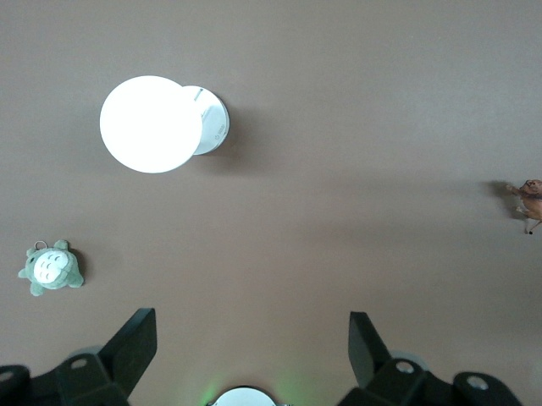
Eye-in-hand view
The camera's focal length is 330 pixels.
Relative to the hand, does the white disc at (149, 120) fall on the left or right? I'm going with left.
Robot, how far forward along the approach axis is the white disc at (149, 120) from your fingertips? 0.215m.
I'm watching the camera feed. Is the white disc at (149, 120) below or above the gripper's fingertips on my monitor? In the image, the white disc at (149, 120) is above the gripper's fingertips.
